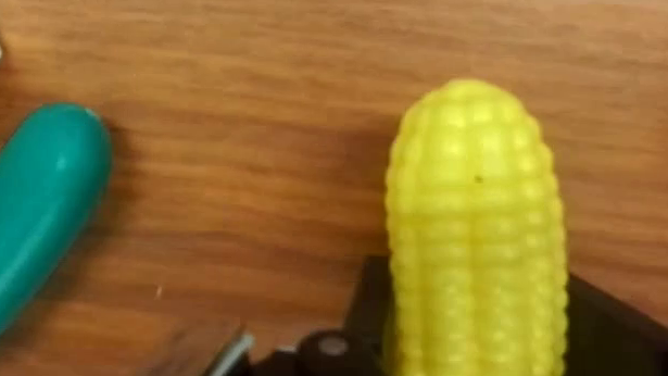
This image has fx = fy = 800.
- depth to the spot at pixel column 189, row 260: 7.6 inches
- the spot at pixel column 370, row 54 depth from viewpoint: 7.4 inches
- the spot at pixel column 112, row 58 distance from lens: 7.4 inches
